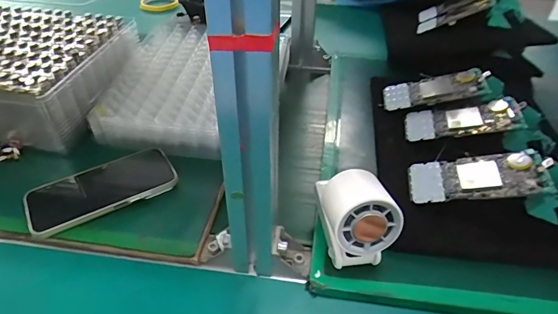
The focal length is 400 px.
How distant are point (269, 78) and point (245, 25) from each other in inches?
1.46

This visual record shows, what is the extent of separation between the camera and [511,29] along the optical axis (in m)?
0.671

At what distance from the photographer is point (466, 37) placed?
0.754 m

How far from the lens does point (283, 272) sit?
41.1 cm

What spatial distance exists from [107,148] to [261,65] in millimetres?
365

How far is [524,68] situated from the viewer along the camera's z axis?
2.354 ft

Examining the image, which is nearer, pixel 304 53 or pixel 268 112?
pixel 268 112

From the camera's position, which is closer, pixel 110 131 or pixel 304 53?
pixel 110 131

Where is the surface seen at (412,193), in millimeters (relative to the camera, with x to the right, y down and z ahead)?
(156, 42, 465)

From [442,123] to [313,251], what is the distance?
263mm

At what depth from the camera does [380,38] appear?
2.766 feet

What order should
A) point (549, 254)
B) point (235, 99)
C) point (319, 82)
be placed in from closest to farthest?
point (235, 99) < point (549, 254) < point (319, 82)

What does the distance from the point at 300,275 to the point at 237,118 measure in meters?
0.197

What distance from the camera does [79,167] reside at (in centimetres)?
53.8

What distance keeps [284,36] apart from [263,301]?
1.536 ft

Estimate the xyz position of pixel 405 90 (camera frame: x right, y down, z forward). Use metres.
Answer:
(0.192, -0.101, 0.604)

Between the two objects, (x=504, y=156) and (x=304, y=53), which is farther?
(x=304, y=53)

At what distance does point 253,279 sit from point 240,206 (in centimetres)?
10.3

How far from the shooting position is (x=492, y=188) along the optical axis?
43.0 cm

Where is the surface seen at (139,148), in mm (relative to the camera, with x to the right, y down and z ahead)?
(-187, -12, 534)

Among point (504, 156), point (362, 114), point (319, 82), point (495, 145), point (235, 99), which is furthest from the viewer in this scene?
point (319, 82)

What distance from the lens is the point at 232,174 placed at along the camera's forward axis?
31.9 centimetres

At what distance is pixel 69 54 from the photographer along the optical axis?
21.07 inches
